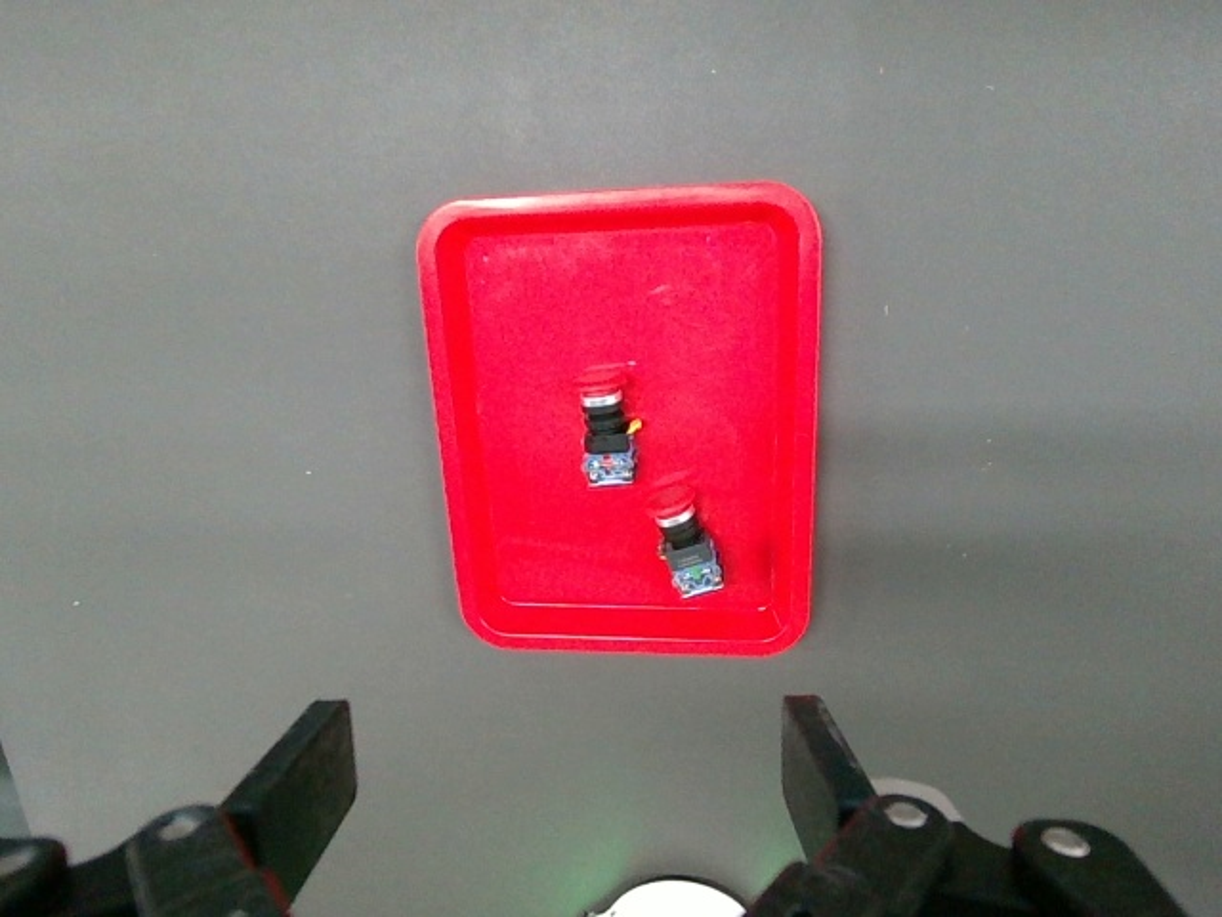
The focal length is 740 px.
### Width of the red tray seen at (x=516, y=383) greater than 20 cm?
yes

### camera to the red tray seen at (x=516, y=383) distance pls
Give it in cm. Reply in plain English.
The estimated depth of the red tray seen at (x=516, y=383) from the camera is 54.4 cm.

